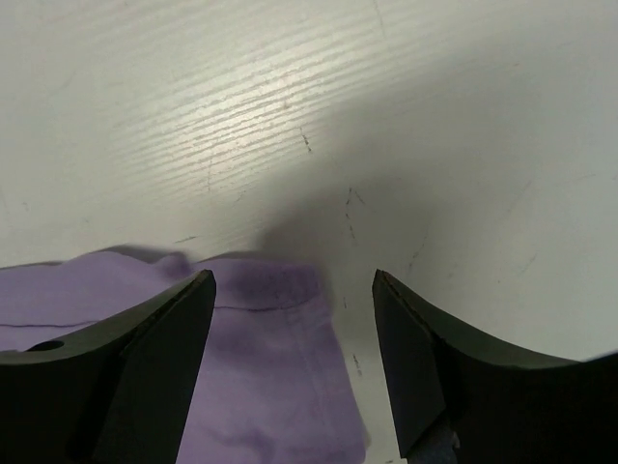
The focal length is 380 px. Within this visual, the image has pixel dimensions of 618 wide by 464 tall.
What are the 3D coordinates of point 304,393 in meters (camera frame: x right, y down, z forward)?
(-0.003, 0.086, 0.209)

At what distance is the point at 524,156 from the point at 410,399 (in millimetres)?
124

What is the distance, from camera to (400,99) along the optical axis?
161mm

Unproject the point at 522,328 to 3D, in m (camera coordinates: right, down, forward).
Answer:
(0.108, 0.046, 0.190)

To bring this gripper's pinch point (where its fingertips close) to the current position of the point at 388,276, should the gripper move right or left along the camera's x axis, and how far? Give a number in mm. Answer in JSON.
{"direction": "right", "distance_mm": 35}

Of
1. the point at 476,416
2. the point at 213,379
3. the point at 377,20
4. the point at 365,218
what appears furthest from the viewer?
the point at 213,379

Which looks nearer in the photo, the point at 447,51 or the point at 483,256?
the point at 447,51

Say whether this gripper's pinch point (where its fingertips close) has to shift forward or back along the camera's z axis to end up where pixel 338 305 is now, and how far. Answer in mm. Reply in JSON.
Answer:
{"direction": "forward", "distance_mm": 42}

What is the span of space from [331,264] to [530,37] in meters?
0.127

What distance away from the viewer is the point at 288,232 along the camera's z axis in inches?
7.14

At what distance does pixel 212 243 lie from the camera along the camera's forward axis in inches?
7.27

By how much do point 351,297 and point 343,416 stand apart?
7.4 centimetres

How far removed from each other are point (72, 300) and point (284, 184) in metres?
0.130

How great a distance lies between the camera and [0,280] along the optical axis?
19.7 centimetres

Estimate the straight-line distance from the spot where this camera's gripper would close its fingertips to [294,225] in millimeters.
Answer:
38

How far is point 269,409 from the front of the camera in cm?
21.3

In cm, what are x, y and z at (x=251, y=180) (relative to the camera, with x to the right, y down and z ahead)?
(-2.7, -2.6, 17.4)

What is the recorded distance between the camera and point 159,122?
16.8 cm

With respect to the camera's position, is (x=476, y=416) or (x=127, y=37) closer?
(x=476, y=416)

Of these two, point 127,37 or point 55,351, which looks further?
point 127,37

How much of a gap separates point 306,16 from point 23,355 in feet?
0.489

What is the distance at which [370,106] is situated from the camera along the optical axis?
6.39 inches

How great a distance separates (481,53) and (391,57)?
37 mm

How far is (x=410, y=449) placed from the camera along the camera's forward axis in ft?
0.318

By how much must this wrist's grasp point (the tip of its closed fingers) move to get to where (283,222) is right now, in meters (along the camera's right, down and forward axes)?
(-0.006, -0.024, 0.031)

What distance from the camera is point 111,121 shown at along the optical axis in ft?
0.556

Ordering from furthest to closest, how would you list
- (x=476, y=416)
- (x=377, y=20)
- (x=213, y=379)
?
(x=213, y=379), (x=377, y=20), (x=476, y=416)
